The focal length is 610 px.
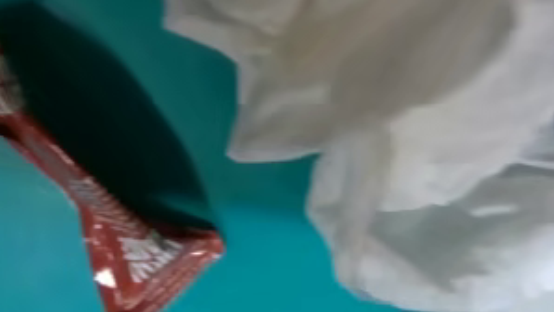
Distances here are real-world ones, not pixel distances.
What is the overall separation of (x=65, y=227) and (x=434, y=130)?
0.111 m

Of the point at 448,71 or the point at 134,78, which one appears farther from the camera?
the point at 134,78

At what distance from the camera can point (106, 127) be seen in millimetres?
150

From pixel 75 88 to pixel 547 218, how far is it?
0.105 metres

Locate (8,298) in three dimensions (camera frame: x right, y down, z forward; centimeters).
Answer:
(-8.4, 4.5, 17.7)

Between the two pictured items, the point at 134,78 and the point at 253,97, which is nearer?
the point at 253,97

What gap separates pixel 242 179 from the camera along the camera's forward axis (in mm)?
158

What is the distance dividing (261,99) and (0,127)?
0.206 feet

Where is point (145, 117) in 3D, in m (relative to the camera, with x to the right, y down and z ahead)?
(-0.033, -0.010, 0.149)

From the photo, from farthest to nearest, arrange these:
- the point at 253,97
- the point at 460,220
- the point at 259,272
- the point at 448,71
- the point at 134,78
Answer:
the point at 259,272, the point at 134,78, the point at 460,220, the point at 253,97, the point at 448,71

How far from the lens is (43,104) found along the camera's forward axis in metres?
0.146

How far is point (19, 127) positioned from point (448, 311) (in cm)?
9.9

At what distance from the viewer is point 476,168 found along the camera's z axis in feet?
0.378

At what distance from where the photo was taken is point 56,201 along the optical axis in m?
0.160

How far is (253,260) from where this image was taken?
17.1 centimetres

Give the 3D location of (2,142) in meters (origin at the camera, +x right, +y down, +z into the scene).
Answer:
(-0.073, -0.004, 0.151)

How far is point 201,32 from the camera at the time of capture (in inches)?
4.33

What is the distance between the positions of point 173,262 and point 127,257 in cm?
1.2

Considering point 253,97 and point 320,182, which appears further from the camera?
point 320,182

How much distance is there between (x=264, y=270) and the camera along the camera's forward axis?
0.564 feet

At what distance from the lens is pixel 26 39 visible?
13.8 cm

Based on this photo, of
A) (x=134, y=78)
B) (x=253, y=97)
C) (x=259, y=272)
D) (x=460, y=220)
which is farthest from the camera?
(x=259, y=272)
